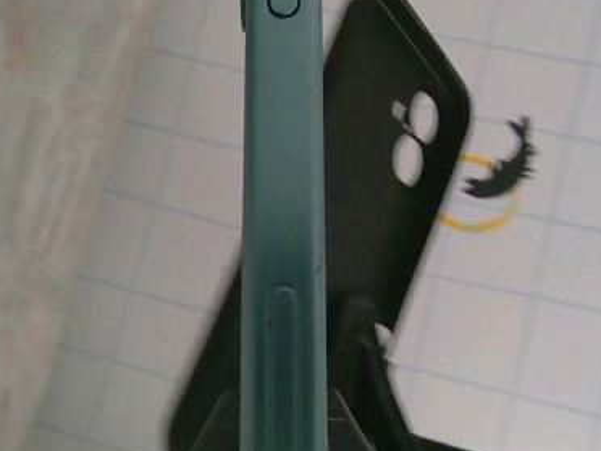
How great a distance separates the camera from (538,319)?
0.549 meters

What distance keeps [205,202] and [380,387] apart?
0.384 meters

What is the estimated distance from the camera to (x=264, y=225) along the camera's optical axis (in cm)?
6.7

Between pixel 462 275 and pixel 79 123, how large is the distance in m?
0.337

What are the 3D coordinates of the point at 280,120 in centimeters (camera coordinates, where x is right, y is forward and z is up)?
(-0.2, 6.9, 1.1)

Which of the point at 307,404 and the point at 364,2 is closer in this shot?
the point at 307,404

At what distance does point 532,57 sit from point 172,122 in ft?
1.072

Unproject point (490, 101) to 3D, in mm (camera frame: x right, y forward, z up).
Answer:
(167, 563, 110)

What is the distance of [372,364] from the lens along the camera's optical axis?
20.2 cm

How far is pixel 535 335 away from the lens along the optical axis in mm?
548

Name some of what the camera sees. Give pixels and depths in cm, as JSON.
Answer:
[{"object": "teal phone", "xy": [280, 217], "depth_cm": 6.7}, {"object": "case", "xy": [401, 136], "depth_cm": 21.1}]

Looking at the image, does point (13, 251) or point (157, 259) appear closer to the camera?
point (13, 251)

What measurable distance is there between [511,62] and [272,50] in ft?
1.787

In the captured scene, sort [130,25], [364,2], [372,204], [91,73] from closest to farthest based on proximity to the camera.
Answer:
[364,2]
[372,204]
[91,73]
[130,25]

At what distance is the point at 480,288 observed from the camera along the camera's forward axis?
55.2 centimetres

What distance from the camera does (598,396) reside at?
542mm

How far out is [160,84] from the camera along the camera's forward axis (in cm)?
57.3

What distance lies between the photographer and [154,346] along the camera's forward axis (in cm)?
55.5
